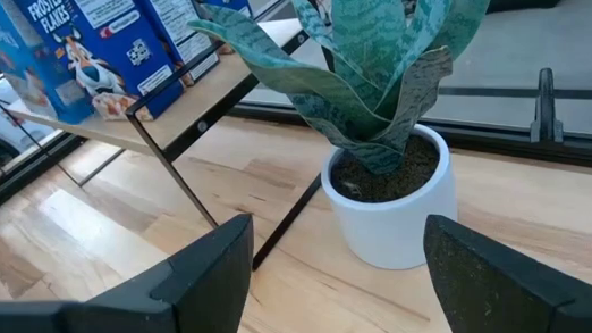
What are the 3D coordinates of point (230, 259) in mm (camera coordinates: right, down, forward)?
(-15, 22, 88)

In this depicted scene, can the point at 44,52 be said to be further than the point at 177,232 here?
No

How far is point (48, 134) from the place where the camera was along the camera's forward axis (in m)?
0.749

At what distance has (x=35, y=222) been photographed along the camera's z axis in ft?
1.803

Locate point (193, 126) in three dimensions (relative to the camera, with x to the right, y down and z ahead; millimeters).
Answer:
(-74, -28, 266)

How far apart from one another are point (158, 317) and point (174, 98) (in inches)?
10.56

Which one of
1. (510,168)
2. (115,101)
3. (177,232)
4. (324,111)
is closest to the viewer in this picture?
(324,111)

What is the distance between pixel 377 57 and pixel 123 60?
0.181 meters

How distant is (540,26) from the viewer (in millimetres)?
2088

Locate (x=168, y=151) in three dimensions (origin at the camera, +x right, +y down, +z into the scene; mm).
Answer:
(-87, -10, 253)

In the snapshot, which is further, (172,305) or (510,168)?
(510,168)

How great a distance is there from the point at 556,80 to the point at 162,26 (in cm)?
196.9

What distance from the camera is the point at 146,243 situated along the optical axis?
422 mm

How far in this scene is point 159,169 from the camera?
1.765 ft

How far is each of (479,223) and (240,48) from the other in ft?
0.761

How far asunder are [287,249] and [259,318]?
69 millimetres

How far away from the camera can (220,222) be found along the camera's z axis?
406 millimetres

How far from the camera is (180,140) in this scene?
26.0 cm

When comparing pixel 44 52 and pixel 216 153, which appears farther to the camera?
pixel 216 153

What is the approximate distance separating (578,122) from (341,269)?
64.15 inches

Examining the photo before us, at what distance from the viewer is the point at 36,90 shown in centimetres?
34.8

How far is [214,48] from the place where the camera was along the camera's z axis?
1.047 feet

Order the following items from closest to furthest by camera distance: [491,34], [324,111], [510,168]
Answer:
[324,111] → [510,168] → [491,34]
